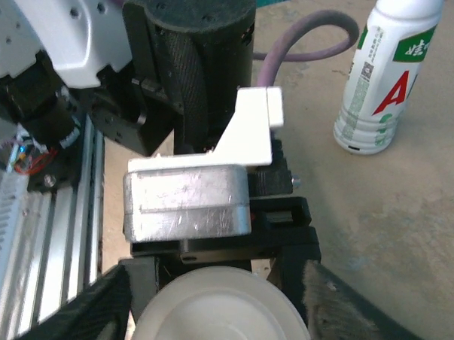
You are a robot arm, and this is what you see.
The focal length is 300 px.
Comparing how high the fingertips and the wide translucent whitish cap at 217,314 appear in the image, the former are higher.
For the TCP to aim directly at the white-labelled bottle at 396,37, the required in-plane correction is 147mm right and 65mm up.
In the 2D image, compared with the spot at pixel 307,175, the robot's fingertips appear lower.
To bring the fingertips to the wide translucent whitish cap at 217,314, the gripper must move 0mm left, 7mm down and 7mm back.
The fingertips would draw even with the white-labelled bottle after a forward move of 199mm.
